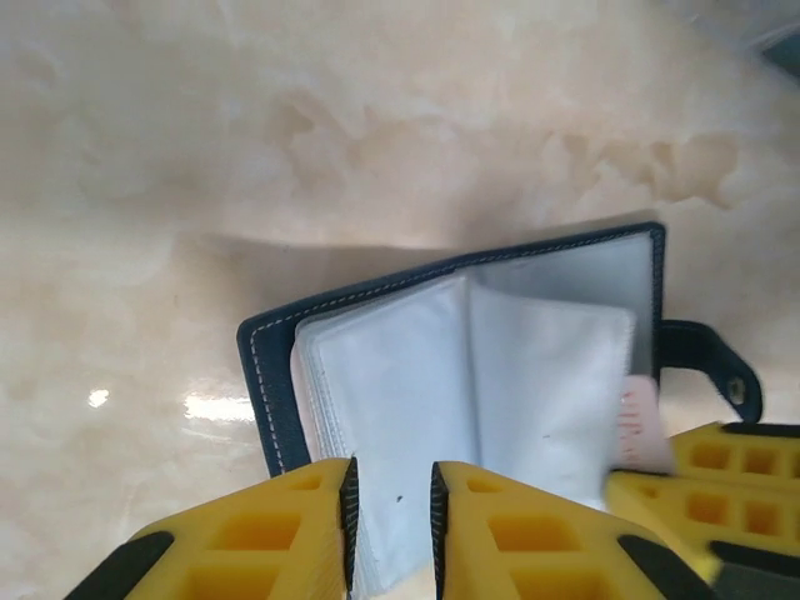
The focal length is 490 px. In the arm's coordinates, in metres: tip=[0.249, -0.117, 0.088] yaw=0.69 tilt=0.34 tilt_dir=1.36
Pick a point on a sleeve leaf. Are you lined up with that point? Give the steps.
Sleeve leaf: at (375, 426)
Going straight down, the gripper lands at: (347, 381)
Offset right in the picture: about 0.009 m
Offset up in the picture: about -0.016 m
Picture right, in the arm's axes = (cos(yaw), sin(yaw)) = (cos(0.69), sin(0.69)) = (0.771, 0.637)
Picture up, in the arm's axes = (-sin(yaw), cos(yaw)) = (-0.637, 0.771)
Move = offset right * picture right + offset up * picture up = 0.009 * (0.771, 0.637) + (-0.016) * (-0.637, 0.771) = (0.017, -0.007) m
Goal = tip + move = (0.249, -0.117) + (0.017, -0.007) = (0.266, -0.124) m
Distance to move = sqrt(0.017^2 + (-0.007)^2) = 0.018 m
Lined up (within 0.02 m)? 0.018 < 0.02, so yes
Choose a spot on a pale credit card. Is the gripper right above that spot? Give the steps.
Pale credit card: at (640, 423)
Going straight down, the gripper lands at: (347, 381)
Offset right in the picture: about 0.082 m
Offset up in the picture: about -0.012 m
Picture right, in the arm's axes = (cos(yaw), sin(yaw)) = (cos(0.69), sin(0.69)) = (0.771, 0.637)
Picture up, in the arm's axes = (-sin(yaw), cos(yaw)) = (-0.637, 0.771)
Move = offset right * picture right + offset up * picture up = 0.082 * (0.771, 0.637) + (-0.012) * (-0.637, 0.771) = (0.071, 0.043) m
Goal = tip + move = (0.249, -0.117) + (0.071, 0.043) = (0.320, -0.074) m
Distance to move = sqrt(0.071^2 + 0.043^2) = 0.083 m
Lined up (within 0.02 m)? 0.083 >= 0.02, so no
